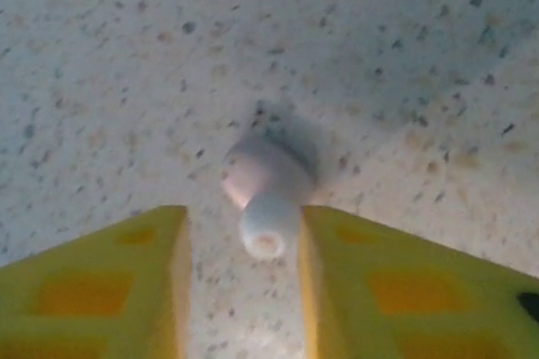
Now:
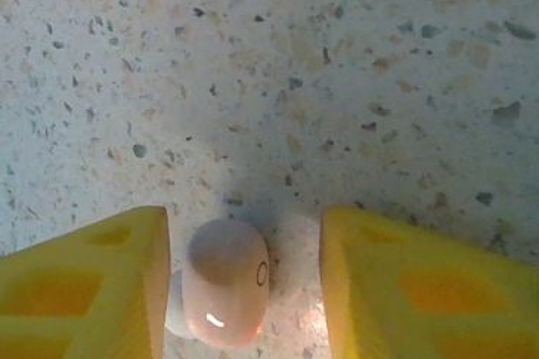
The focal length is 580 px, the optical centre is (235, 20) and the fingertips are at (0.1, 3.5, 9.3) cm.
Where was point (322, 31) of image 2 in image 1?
out of view
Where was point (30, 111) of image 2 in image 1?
[80, 16]
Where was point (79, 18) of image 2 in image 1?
out of view
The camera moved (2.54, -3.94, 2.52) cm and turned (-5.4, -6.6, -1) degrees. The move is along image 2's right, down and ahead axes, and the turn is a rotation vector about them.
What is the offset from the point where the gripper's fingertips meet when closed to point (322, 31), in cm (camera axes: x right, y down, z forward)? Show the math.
Same point in image 1: out of view, so can't triangulate
Estimated depth: about 9.6 cm
Right of the camera = (x - centre x) * depth / focal length = (322 - 235) * 9.6 / 580 = 1.4 cm
Down from the camera = (y - centre y) * depth / focal length = (31 - 20) * 9.6 / 580 = 0.2 cm
From the fingertips = (right, down, depth) - fingertips = (1.4, 0.2, 9.6) - (0.1, 3.5, 9.3) = (1.3, -3.3, 0.3) cm
Is that point where the fingertips would close? no
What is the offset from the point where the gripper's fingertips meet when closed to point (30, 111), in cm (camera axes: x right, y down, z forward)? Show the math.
Same point in image 1: (80, 16)
Lens distortion: small
Without the rotation = (80, 16) rotated by (5.4, 6.6, 1) degrees = (150, -40)
Parallax in y = -40 - 111 = -151 px
Pixels from centre = -40 - 20 = -60 px
Depth = (focal length * move down - pixels from centre * move ahead) / parallax = (580 * (-3.94) - (-60) * 2.52) / (-151) = (-2285.2 - (-151.2)) / (-151) = -2134 / (-151) = 14.1 cm
Right of the camera = (x - centre x) * depth / focal length = (30 - 235) * 14.1 / 580 = -5.0 cm
Down from the camera = (y - centre y) * depth / focal length = (111 - 20) * 14.1 / 580 = 2.2 cm
From the fingertips = (right, down, depth) - fingertips = (-5.0, 2.2, 14.1) - (0.1, 3.5, 9.3) = (-5.1, -1.3, 4.8) cm
Is that point where the fingertips would close? no
